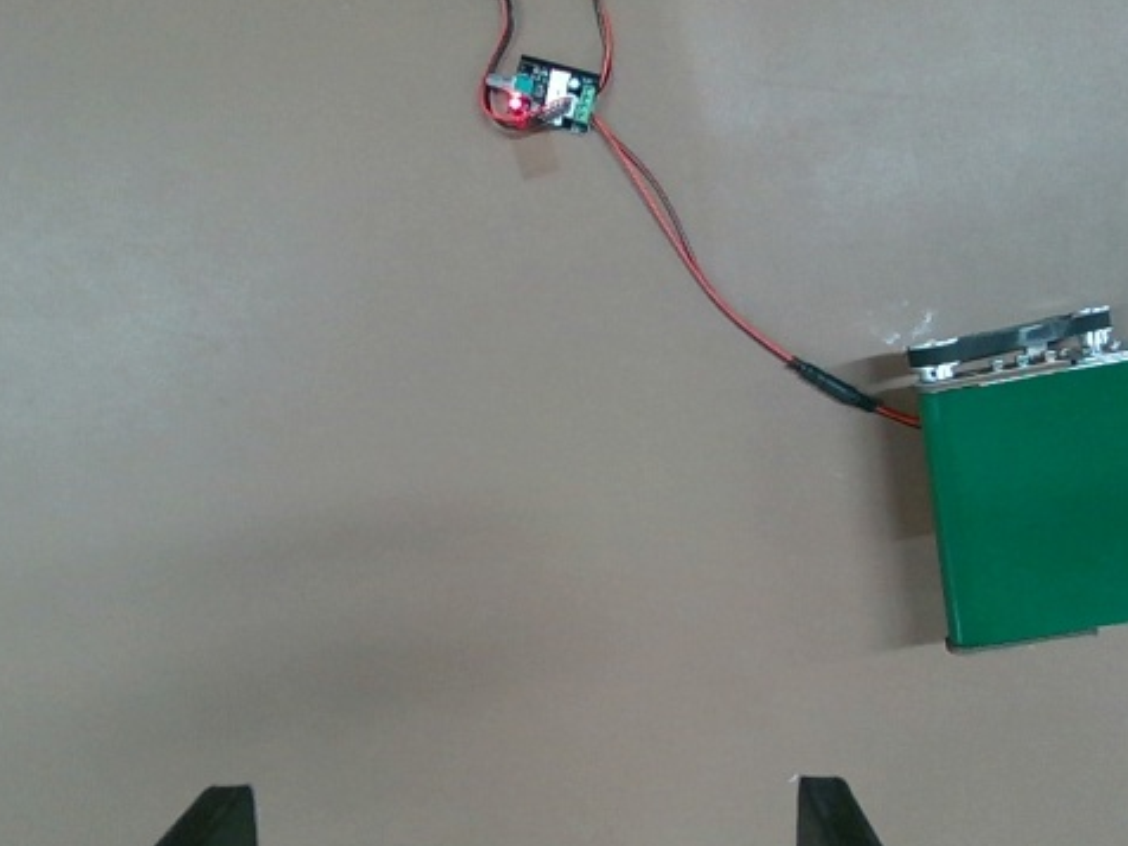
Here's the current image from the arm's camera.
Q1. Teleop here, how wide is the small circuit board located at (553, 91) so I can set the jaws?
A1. 3.4 centimetres

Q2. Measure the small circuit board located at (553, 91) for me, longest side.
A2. 4.9 centimetres

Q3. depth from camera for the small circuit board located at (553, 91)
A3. 53.7 centimetres

